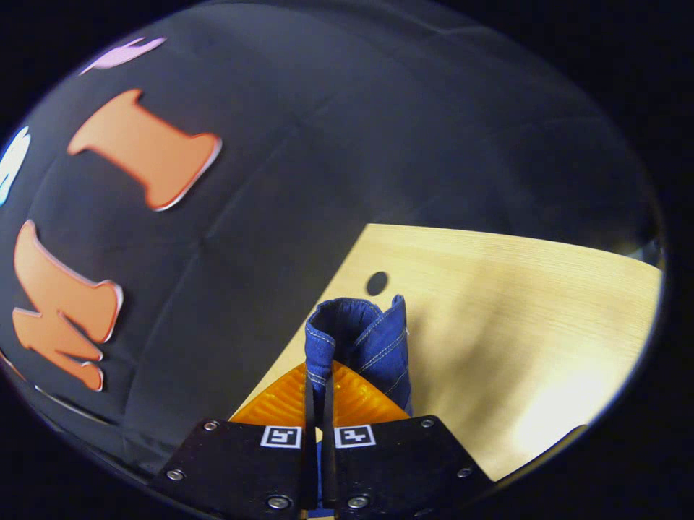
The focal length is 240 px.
I'm wondering how far the surface at column 255, row 326 is from the surface at column 499, row 342.
approx. 40.7 centimeters
Range to the surface at column 319, row 97?
approx. 31.3 centimeters
Now find how far the surface at column 471, row 128 is from the surface at column 405, row 219.
approx. 29.2 centimeters
From the camera, how far is the surface at column 255, row 326?
approx. 40.5 centimeters
